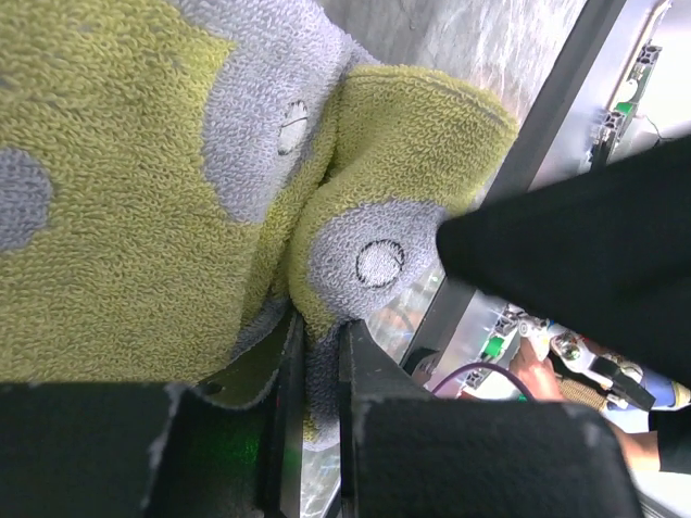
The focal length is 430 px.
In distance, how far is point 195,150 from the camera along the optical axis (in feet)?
0.295

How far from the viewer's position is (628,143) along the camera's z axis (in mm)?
946

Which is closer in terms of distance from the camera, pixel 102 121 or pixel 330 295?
pixel 102 121

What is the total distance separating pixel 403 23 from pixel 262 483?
0.144 m

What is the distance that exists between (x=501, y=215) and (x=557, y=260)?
0.013 metres

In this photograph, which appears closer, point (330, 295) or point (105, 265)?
point (105, 265)

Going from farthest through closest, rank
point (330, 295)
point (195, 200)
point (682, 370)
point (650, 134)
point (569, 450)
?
point (650, 134), point (330, 295), point (195, 200), point (682, 370), point (569, 450)

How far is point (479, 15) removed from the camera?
0.187 metres

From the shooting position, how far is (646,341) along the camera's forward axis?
0.237ft

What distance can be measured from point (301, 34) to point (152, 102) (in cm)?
3.7

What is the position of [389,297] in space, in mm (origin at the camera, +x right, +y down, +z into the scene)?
(13, 11, 127)

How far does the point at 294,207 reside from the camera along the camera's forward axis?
0.123 metres

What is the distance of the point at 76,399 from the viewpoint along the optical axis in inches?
1.32

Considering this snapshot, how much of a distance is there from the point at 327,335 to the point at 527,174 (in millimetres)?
347

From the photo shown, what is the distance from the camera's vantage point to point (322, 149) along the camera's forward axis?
0.122 m

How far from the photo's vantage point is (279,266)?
0.429ft

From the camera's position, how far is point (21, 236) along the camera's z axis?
75mm

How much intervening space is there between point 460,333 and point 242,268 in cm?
43.3

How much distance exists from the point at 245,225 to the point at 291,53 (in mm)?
42

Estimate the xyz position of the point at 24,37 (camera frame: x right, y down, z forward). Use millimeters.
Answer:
(-48, -33, 64)

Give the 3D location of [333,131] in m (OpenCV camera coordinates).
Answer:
(-0.004, -0.036, 0.122)

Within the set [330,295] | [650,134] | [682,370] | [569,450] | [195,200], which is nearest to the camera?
[569,450]
